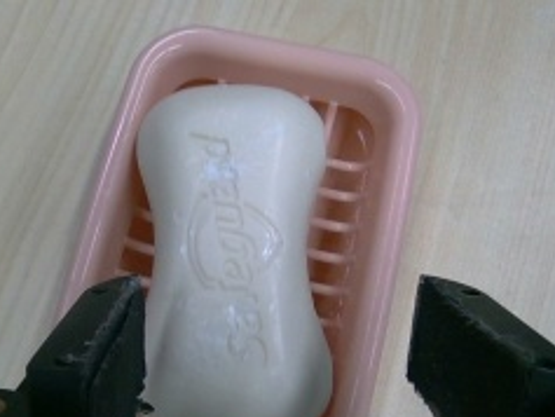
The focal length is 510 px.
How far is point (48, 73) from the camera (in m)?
0.180
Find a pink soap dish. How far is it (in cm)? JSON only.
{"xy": [387, 176], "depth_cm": 13.9}
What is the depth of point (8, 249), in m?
0.170
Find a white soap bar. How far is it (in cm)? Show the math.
Pixel: (237, 265)
Edge pixels: (153, 266), (306, 262)
Span in the image = √((306 - 153)² + (266 - 262)²) = 153 px
Physical span ≈ 3.7 cm
Distance from the camera = focal length · physical span / span in the image = 510 · 3.7 / 153 = 12.3 cm
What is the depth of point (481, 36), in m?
0.179
